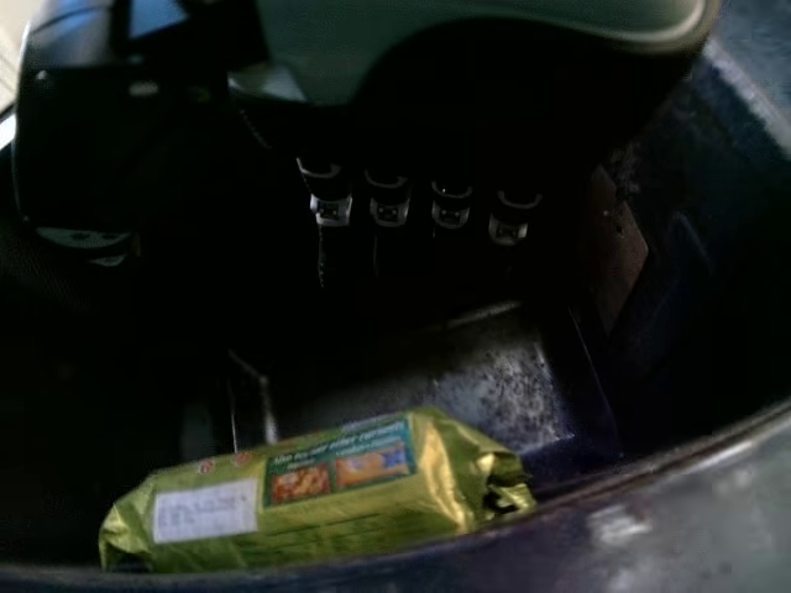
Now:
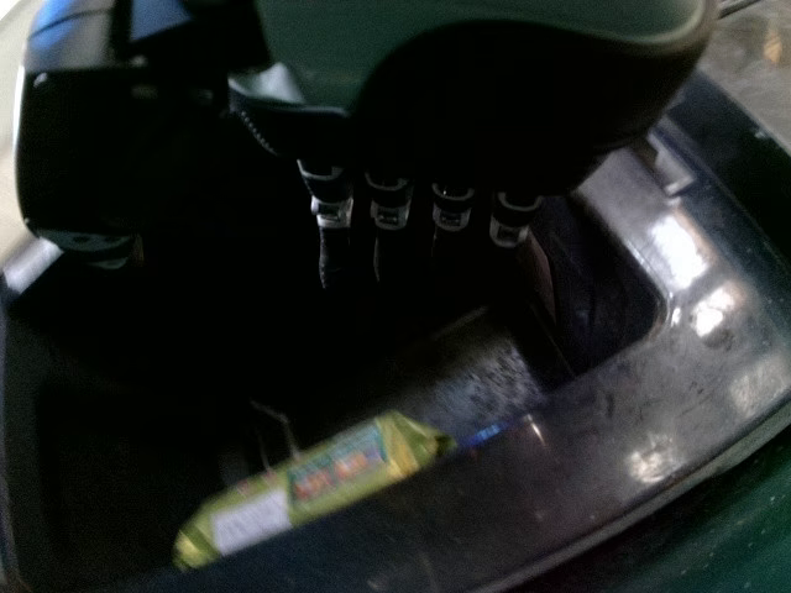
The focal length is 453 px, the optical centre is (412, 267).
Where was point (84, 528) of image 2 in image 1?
[0, 464]
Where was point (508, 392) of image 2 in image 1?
[525, 401]
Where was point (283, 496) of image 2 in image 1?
[255, 486]
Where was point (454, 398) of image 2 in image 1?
[461, 396]
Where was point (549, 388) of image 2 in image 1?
[572, 406]
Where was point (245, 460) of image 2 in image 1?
[209, 414]
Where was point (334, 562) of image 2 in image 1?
out of view
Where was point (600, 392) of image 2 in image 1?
moved
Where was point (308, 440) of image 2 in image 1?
[286, 409]
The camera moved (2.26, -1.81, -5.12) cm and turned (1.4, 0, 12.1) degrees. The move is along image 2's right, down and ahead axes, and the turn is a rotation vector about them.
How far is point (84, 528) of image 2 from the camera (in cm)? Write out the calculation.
Match in image 1: (0, 464)
Lens distortion: too large to triangulate
Estimated depth ≈ 18.1 cm
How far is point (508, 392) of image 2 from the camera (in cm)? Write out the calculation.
Match in image 1: (525, 401)
Lens distortion: small
With the camera's turn undone = (525, 401) rotated by (-1.4, 0, -12.1) degrees = (553, 386)
Parallax in x = 553 - 508 = 45 px
Pixels from centre = 553 - 412 = 141 px
Depth = (focal length × move right - pixels from centre × move ahead) / parallax = (453 × 2.26 - 141 × (-5.12)) / 45 = (1023.78 - (-721.92)) / 45 = 1745.7 / 45 = 38.8 cm
